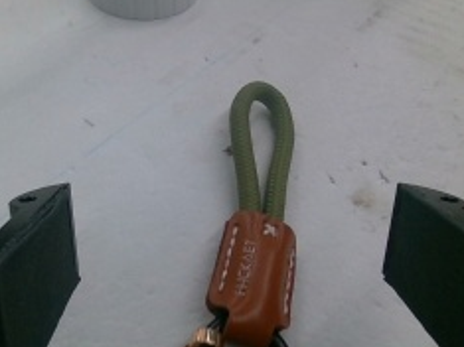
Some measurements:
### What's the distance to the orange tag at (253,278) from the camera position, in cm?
About 12.1 centimetres

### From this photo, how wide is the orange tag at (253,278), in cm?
About 2.4 centimetres

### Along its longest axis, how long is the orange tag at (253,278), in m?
About 0.040 metres

